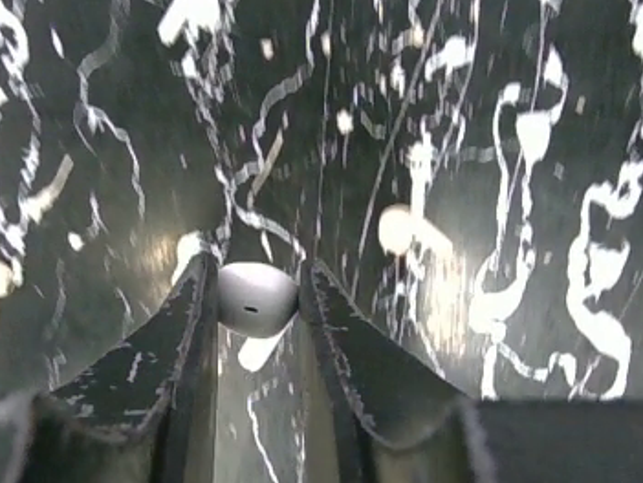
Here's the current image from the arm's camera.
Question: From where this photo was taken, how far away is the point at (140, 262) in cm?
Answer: 32.7

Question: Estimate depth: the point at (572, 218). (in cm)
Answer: 30.8

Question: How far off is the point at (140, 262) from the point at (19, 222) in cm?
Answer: 6.4

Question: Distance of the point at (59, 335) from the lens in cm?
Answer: 33.2

